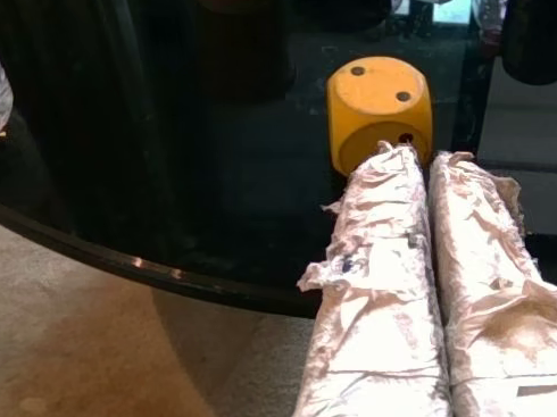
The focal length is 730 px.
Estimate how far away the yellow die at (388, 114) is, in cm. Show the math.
Physical size ≈ 5.4 cm
Opposite edges: (327, 120), (433, 111)
Apparent size = √((433 - 327)² + (120 - 111)²) = 106 px
Depth = focal length · physical size / apparent size = 730 · 5.4 / 106 = 37.2 cm
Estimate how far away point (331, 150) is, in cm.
41.5
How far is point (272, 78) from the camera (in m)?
0.455
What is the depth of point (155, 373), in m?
0.797
